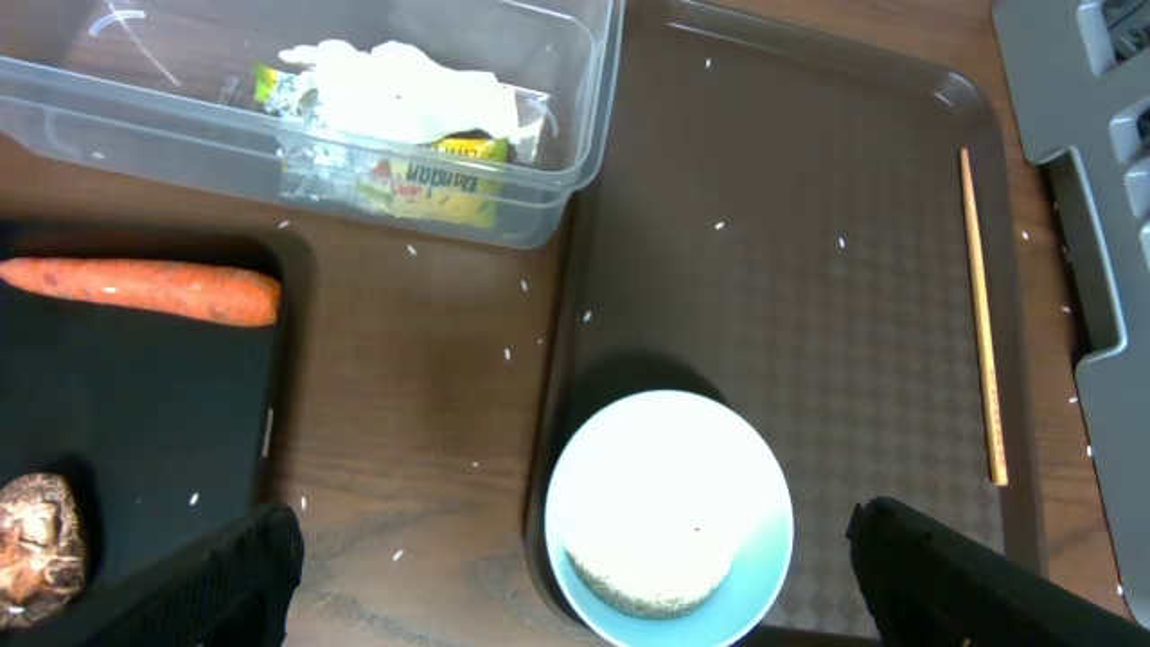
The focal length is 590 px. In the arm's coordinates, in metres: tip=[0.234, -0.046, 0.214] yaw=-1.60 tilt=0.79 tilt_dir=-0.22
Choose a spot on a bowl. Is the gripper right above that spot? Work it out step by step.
Bowl: pixel (669, 460)
Going straight down, the gripper lands at: (495, 516)
Offset right in the image ≈ 0.088 m
Offset up in the image ≈ 0.030 m
Image right, in the arm's axes = (cos(yaw), sin(yaw)) = (cos(-1.60), sin(-1.60)) = (-0.029, -1.000)
Image up, in the arm's axes = (-sin(yaw), cos(yaw)) = (1.000, -0.029)
Move = offset right · image right + offset up · image up = 0.088 · (-0.029, -1.000) + 0.030 · (1.000, -0.029) = (0.027, -0.089) m
Goal = tip + move = (0.234, -0.046) + (0.027, -0.089) = (0.261, -0.135) m
Distance to move = √(0.027² + (-0.089)²) = 0.093 m
Lined up (within 0.02 m)? 0.093 ≥ 0.02, so no
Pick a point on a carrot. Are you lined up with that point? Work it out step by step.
Carrot: pixel (225, 295)
Going straight down, the gripper lands at: (495, 516)
Offset right in the image ≈ -0.137 m
Offset up in the image ≈ 0.100 m
Image right, in the arm's axes = (cos(yaw), sin(yaw)) = (cos(-1.60), sin(-1.60)) = (-0.029, -1.000)
Image up, in the arm's axes = (-sin(yaw), cos(yaw)) = (1.000, -0.029)
Move = offset right · image right + offset up · image up = -0.137 · (-0.029, -1.000) + 0.100 · (1.000, -0.029) = (0.104, 0.134) m
Goal = tip + move = (0.234, -0.046) + (0.104, 0.134) = (0.338, 0.088) m
Distance to move = √(0.104² + 0.134²) = 0.170 m
Lined up (within 0.02 m)? 0.170 ≥ 0.02, so no
